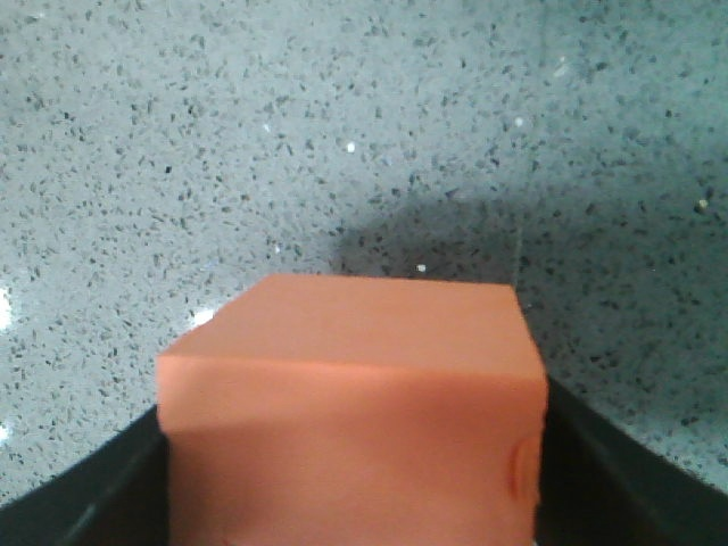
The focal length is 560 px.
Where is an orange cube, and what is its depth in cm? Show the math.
Pixel: (339, 410)
Endpoints: (158, 410), (544, 410)
Size in pixels = 544 - 158 = 386 px
True size ≈ 5.8 cm
Distance from the camera = focal length · true size / size in pixels = 560 · 5.8 / 386 = 8.4 cm
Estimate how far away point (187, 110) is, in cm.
17.3
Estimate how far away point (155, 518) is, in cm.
8.5
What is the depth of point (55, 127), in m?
0.182
